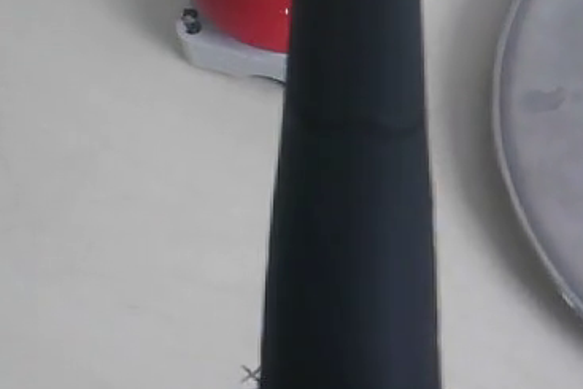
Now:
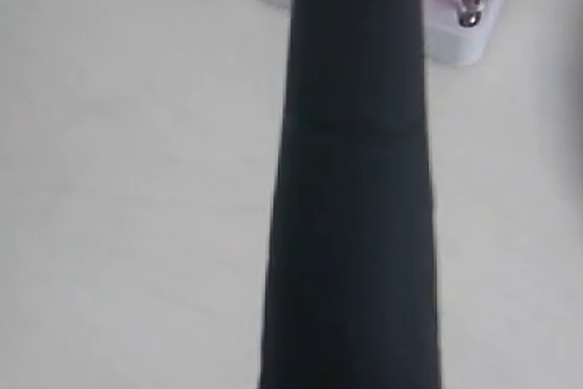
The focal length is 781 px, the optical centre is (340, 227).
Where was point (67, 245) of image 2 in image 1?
[43, 274]
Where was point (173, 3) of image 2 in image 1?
[120, 74]
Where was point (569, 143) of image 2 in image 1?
[444, 163]
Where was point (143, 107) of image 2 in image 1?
[100, 158]
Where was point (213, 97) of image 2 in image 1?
[158, 146]
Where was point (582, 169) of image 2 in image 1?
[455, 182]
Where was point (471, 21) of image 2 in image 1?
hidden
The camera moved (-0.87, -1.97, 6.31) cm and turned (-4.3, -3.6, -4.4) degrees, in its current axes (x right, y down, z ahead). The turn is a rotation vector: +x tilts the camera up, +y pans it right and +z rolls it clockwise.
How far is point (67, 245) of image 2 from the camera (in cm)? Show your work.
Same point in image 1: (43, 274)
Lens distortion: small
With the camera's turn undone = (43, 274) rotated by (4.3, 3.6, 4.4) degrees = (98, 194)
Parallax in y = 194 - 245 = -51 px
Pixels from centre = 194 - 227 = -33 px
Depth = (focal length × move down - pixels from centre × move ahead) / parallax = (781 × (-1.97) - (-33) × 6.31) / (-51) = (-1538.57 - (-208.23)) / (-51) = -1330.34 / (-51) = 26.1 cm
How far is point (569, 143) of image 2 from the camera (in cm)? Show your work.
Same point in image 1: (444, 163)
Lens distortion: small
With the camera's turn undone = (444, 163) rotated by (4.3, 3.6, 4.4) degrees = (503, 113)
Parallax in x = 503 - 569 = -66 px
Pixels from centre = 503 - 340 = 163 px
Depth = (focal length × move right - pixels from centre × move ahead) / parallax = (781 × (-0.87) - 163 × 6.31) / (-66) = (-679.47 - 1028.53) / (-66) = -1708 / (-66) = 25.9 cm
